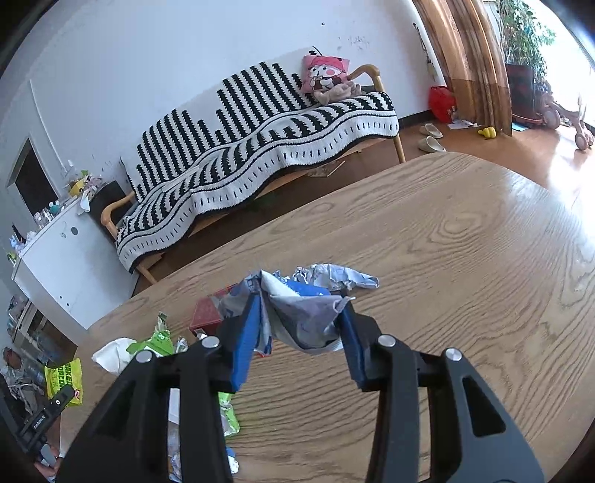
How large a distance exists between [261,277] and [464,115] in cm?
228.3

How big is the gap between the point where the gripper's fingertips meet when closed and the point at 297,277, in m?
0.120

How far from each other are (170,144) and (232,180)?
29.86 inches

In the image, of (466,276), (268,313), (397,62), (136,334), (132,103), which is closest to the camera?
(268,313)

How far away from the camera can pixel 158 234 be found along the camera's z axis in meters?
0.964

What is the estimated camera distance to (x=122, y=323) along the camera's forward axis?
0.382 m

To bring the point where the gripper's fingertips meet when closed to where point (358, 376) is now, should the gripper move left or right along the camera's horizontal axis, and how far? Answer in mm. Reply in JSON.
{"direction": "right", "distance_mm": 19}

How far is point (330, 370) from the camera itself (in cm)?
18.3

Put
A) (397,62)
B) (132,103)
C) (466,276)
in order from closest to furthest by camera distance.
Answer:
1. (466,276)
2. (132,103)
3. (397,62)

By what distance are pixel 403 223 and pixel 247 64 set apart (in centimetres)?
161.8

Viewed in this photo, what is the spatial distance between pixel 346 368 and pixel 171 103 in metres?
1.792

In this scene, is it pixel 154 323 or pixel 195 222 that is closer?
pixel 154 323

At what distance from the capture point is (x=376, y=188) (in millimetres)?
368

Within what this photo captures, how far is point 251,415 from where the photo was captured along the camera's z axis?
0.563ft

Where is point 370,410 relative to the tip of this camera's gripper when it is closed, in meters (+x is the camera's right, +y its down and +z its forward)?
(0.057, 0.099, 0.012)

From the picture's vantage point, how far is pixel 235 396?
0.632ft

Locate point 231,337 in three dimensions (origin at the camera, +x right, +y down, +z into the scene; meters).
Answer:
(-0.025, 0.035, 0.078)

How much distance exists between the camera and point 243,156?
3.055 feet

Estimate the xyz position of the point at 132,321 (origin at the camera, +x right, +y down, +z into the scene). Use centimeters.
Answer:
(-35.2, 16.6, 36.7)

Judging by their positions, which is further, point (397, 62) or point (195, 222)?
point (397, 62)

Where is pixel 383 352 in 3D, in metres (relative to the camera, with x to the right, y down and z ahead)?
(0.029, 0.038, 0.069)

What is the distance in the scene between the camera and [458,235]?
228 millimetres

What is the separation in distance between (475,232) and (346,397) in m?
0.234

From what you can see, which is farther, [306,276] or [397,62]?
[397,62]

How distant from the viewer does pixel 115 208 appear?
1089 millimetres

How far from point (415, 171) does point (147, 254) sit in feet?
3.937

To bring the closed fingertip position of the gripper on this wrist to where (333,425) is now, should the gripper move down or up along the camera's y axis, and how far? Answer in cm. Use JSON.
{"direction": "down", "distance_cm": 11.4}
